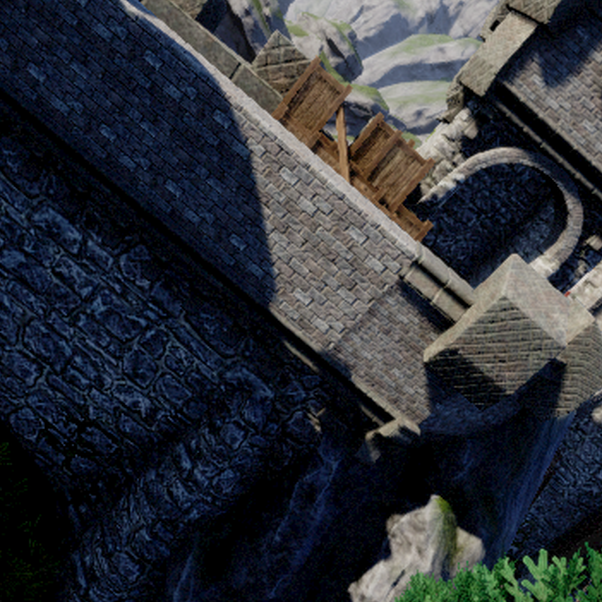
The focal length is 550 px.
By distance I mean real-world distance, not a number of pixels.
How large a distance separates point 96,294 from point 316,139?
5800mm

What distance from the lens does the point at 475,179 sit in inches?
665

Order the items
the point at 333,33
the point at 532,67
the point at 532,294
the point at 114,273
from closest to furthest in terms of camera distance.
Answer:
1. the point at 532,294
2. the point at 114,273
3. the point at 532,67
4. the point at 333,33

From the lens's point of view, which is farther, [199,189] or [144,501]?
[144,501]

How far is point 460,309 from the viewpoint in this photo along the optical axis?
9457 millimetres

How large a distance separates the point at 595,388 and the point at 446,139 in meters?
6.45

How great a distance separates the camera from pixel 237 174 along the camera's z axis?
9.43 m

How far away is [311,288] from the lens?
32.2ft

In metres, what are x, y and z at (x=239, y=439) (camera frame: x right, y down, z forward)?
(-1.25, 2.80, 11.13)

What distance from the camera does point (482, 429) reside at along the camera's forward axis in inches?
476

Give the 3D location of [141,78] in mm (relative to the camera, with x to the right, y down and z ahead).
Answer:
(-2688, -3766, 9228)

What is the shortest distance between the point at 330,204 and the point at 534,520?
23.8 metres

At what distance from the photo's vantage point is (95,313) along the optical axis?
37.4 feet

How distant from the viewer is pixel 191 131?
9349mm

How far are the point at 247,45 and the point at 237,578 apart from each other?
61.8m

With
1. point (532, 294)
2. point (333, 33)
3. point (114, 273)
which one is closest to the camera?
point (532, 294)

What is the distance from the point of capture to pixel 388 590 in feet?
36.2

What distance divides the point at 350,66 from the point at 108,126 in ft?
235

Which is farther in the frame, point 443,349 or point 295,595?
point 295,595

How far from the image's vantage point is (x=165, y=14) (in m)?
12.6

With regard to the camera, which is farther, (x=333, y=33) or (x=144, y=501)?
(x=333, y=33)

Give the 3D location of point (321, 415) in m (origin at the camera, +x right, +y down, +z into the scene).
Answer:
(0.41, 2.28, 10.95)

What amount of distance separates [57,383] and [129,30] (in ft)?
24.5
